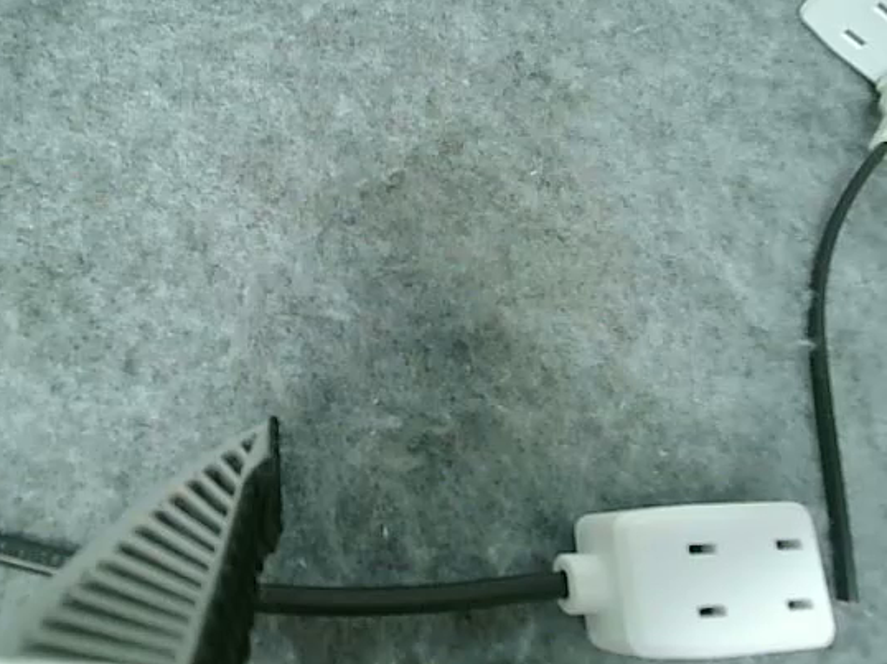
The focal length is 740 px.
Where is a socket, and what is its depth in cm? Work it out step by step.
Location: (703, 579)
Edge pixels: (570, 593), (823, 571)
Size in pixels = sqrt((823 - 570)**2 + (593 - 571)**2) = 254 px
Actual size ~ 5.6 cm
Depth = focal length * actual size / size in pixels = 740 * 5.6 / 254 = 16.3 cm
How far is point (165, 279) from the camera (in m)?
0.162
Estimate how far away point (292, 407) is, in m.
0.160
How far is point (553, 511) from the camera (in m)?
0.167
